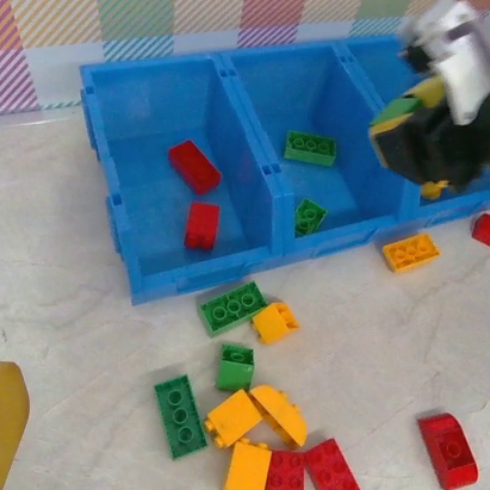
The TCP must translate sideways to align with the yellow lego at column 274, row 321, by 19 millimetres to the right.
The TCP must translate sideways to align with the blue tray at column 234, row 100, by 22 millimetres to the left.
The axial distance from the jaws to the yellow lego at column 274, row 321 is 300 millimetres.
